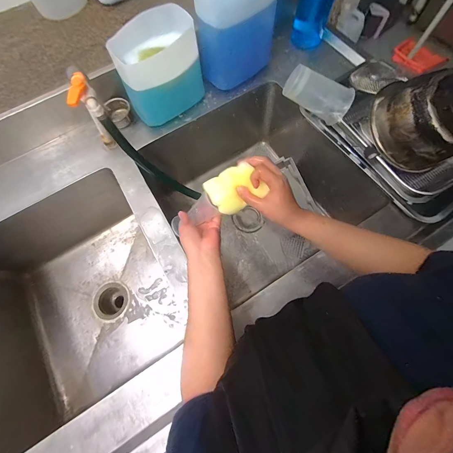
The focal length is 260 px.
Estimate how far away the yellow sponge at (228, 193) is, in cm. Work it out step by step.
Edges: (206, 196), (254, 168)
Actual size ~ 9.6 cm
Size in pixels = sqrt((254 - 206)**2 + (196 - 168)**2) = 56 px
Distance from the camera = focal length * actual size / size in pixels = 260 * 9.6 / 56 = 44.6 cm
